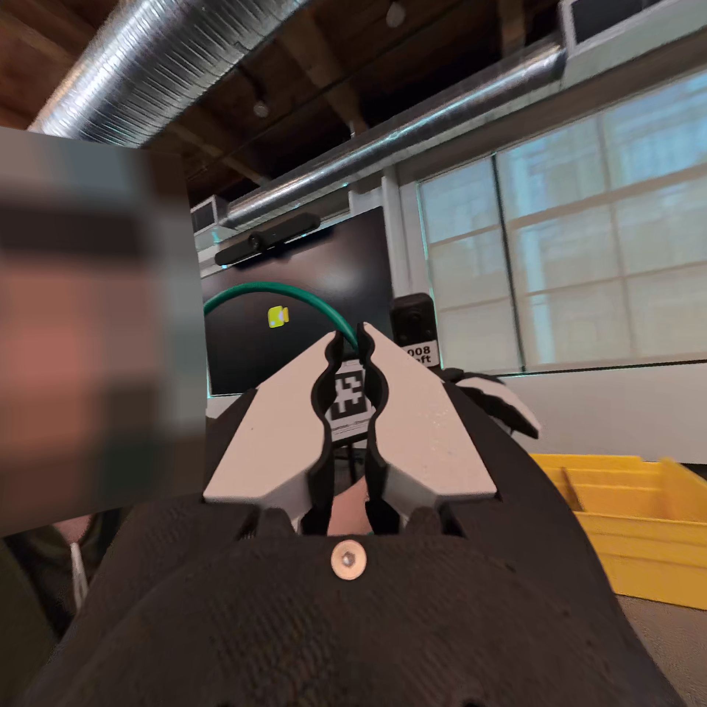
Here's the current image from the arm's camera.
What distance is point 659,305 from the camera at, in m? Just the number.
2.214

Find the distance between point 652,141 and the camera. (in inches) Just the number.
87.5

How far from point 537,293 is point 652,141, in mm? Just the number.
1294

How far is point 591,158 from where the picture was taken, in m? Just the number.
2.394

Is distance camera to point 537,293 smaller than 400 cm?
Yes

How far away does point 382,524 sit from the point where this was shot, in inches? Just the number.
16.8

